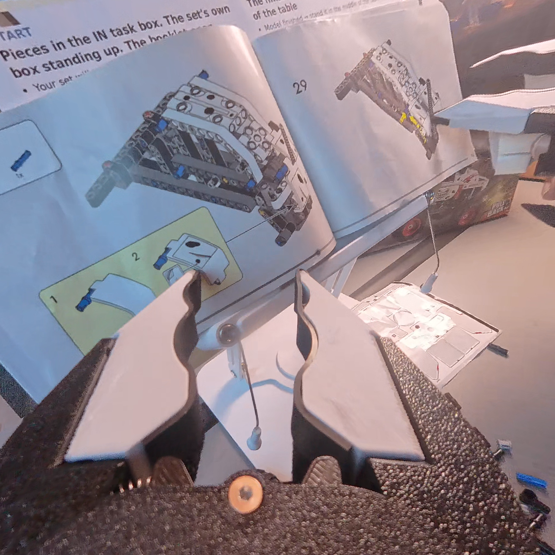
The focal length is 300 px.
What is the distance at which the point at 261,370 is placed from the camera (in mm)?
326

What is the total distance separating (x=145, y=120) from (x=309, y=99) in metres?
0.097

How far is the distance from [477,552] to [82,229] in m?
0.165

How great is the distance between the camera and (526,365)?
0.294 metres

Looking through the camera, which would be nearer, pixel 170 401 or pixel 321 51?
pixel 170 401

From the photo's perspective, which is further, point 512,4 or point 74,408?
point 512,4

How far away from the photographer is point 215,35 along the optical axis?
0.509 ft

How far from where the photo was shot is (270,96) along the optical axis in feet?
0.588

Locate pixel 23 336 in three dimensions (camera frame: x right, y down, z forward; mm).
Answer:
(-117, 27, 124)

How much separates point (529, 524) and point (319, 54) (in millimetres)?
324

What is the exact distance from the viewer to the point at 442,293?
0.389m

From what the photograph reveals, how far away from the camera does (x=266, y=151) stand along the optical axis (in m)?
0.172

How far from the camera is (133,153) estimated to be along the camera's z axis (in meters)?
0.143

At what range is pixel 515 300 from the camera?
14.21 inches

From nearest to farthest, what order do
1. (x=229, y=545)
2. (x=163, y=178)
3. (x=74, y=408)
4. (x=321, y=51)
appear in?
(x=229, y=545), (x=74, y=408), (x=163, y=178), (x=321, y=51)

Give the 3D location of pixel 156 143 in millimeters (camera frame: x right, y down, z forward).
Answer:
(-60, -64, 147)

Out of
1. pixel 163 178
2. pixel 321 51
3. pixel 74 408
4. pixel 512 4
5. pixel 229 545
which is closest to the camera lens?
pixel 229 545

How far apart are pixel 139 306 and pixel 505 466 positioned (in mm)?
286

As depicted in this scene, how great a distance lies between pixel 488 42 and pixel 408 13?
1.078 ft

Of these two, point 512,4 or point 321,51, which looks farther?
point 512,4

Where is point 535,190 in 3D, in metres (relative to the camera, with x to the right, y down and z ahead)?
(0.417, -0.137, 0.546)

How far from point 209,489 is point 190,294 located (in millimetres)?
80

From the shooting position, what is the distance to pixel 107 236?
0.138m
